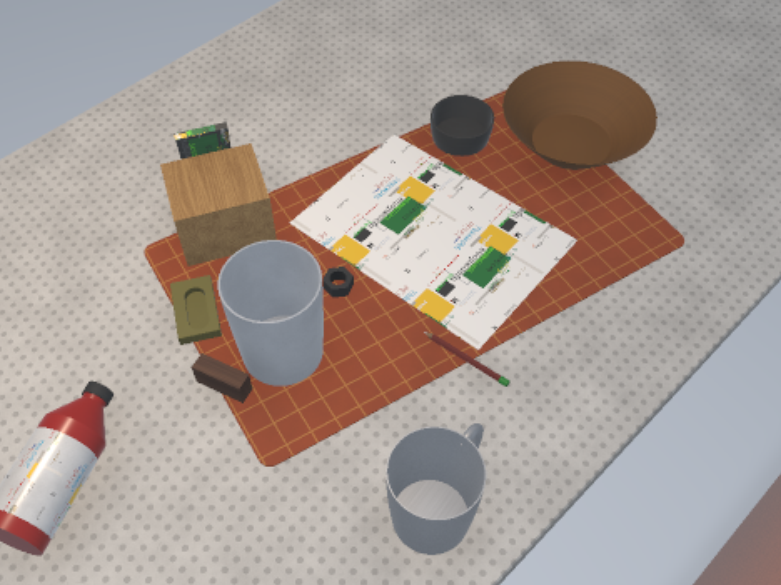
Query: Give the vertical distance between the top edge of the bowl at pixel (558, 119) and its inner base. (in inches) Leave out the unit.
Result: 2
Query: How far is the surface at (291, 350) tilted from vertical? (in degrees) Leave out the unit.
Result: 3
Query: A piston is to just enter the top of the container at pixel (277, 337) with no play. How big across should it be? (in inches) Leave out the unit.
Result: 4
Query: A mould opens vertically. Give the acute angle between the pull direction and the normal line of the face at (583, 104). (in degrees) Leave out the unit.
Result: 49
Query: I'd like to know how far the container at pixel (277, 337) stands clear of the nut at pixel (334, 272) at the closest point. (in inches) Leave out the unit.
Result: 2
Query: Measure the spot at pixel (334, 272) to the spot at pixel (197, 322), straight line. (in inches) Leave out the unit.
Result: 7
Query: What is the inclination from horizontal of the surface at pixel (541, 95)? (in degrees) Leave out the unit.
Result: 49
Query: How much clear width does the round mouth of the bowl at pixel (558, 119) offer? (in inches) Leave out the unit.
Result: 8
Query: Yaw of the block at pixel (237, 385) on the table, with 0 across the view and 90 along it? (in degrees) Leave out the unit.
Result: 26
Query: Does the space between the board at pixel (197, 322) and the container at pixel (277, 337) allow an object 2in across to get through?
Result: Nope
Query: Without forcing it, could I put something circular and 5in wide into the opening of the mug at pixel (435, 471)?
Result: Nope
